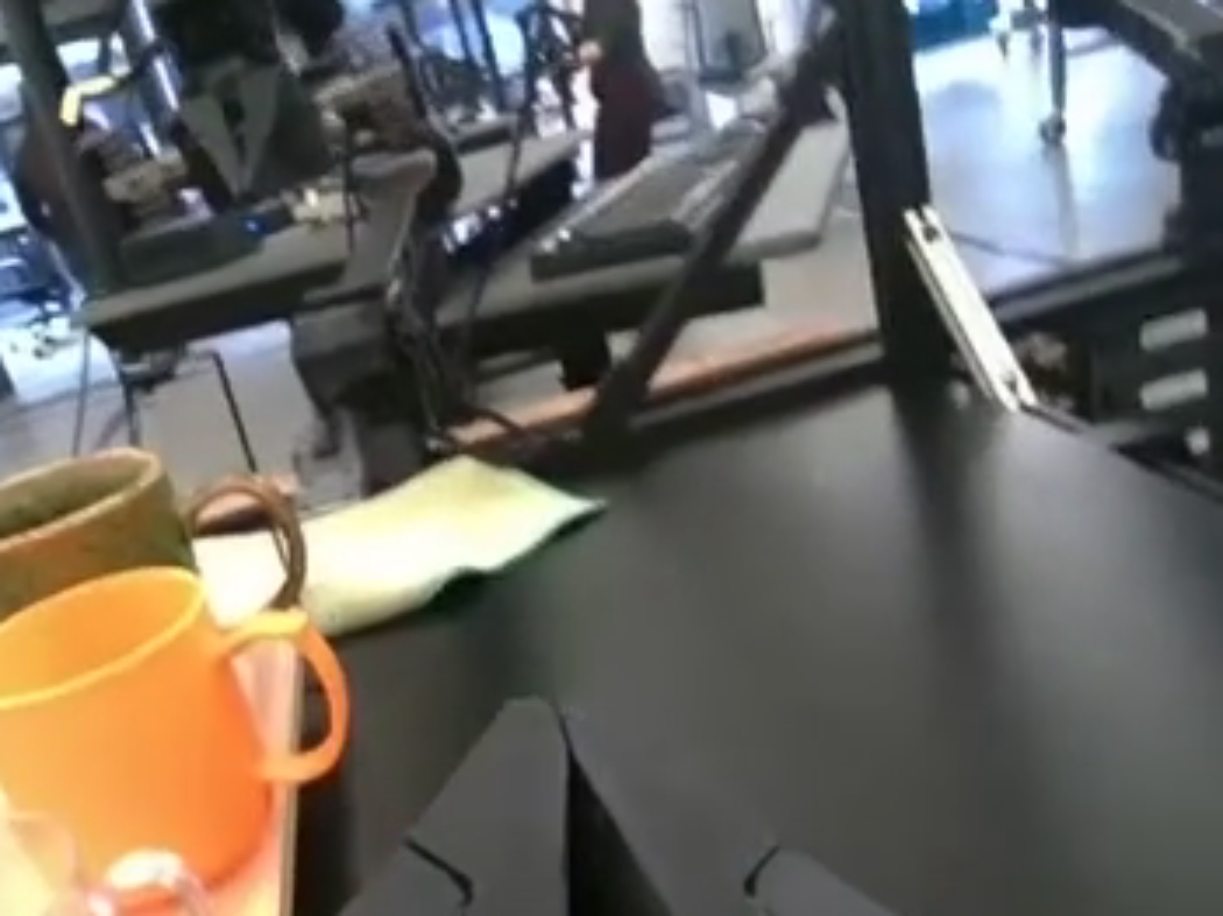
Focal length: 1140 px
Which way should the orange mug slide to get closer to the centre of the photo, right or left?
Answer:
right
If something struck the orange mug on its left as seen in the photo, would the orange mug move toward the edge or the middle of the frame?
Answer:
the middle
